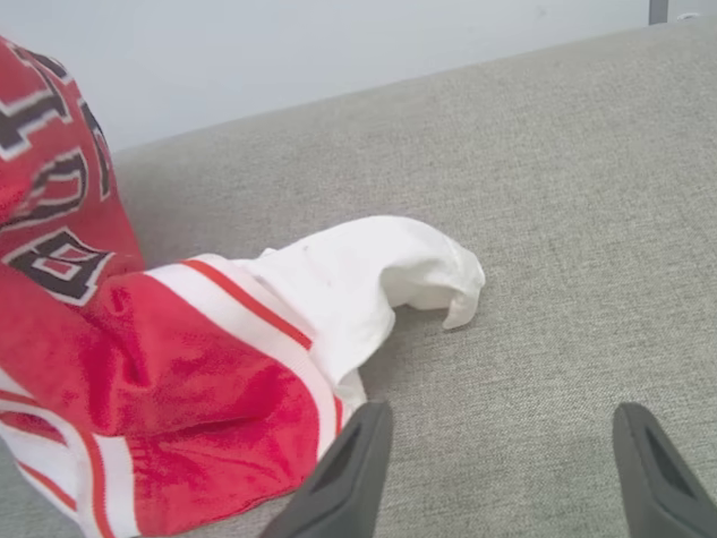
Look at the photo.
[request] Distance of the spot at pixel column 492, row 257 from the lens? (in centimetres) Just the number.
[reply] 22.2
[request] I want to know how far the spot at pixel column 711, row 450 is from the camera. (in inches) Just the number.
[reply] 5.7
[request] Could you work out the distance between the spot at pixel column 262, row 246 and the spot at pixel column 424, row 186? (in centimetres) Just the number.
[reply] 7.8
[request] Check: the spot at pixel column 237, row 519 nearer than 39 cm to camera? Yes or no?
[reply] Yes
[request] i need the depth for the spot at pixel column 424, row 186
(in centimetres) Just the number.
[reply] 26.7
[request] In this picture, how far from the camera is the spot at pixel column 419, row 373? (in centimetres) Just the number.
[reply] 19.4
